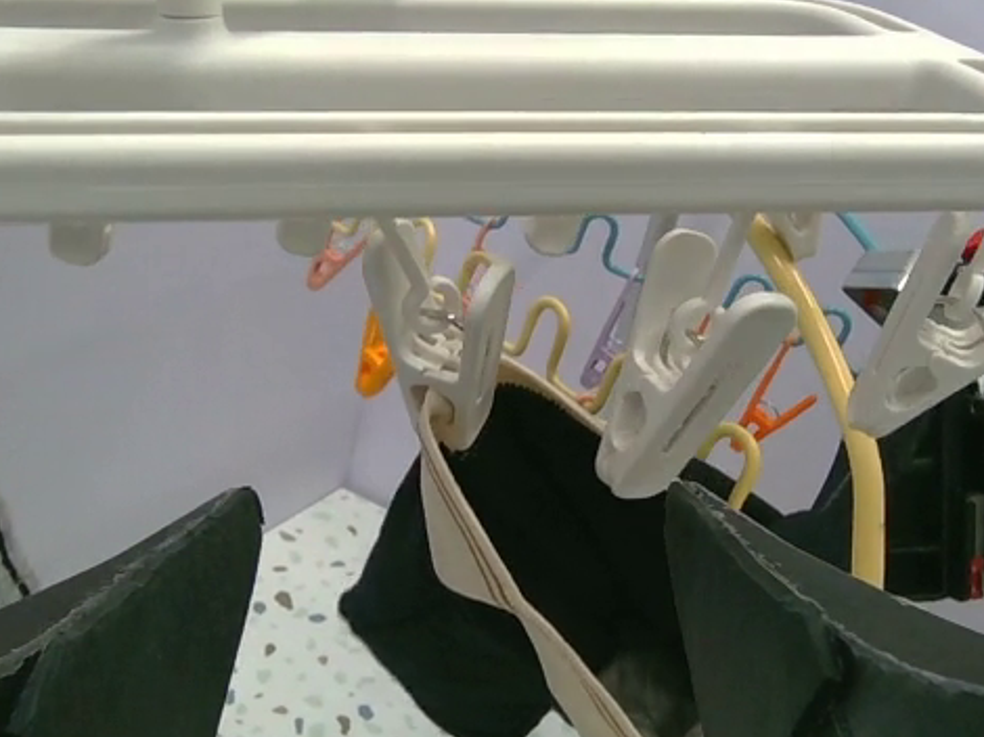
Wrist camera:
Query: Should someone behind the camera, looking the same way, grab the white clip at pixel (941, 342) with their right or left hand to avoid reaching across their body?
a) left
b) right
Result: b)
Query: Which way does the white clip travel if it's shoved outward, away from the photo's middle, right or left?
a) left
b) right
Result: b)
